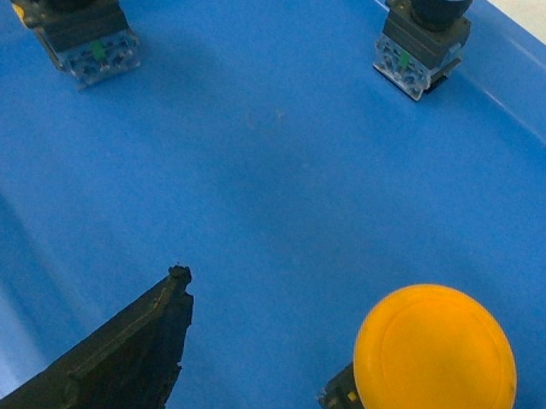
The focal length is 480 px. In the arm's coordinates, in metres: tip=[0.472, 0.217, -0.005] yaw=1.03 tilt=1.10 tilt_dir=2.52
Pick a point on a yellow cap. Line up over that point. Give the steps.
Yellow cap: pixel (435, 373)
Where the gripper would land: (370, 313)
Error right in the picture ≈ 0.015 m
Error up in the picture ≈ -0.013 m
Picture right, in the arm's axes = (cos(yaw), sin(yaw)) = (cos(1.03), sin(1.03)) = (0.515, 0.857)
Picture up, in the arm's axes = (-sin(yaw), cos(yaw)) = (-0.857, 0.515)
Move = error right × picture right + error up × picture up = 0.015 × (0.515, 0.857) + (-0.013) × (-0.857, 0.515) = (0.019, 0.006) m
New position = tip + move = (0.472, 0.217) + (0.019, 0.006) = (0.491, 0.223) m
Length of the move = √(0.019² + 0.006²) = 0.01992 m
Lined up to begin with (within 0.02 m)? 0.01992 < 0.02, so yes
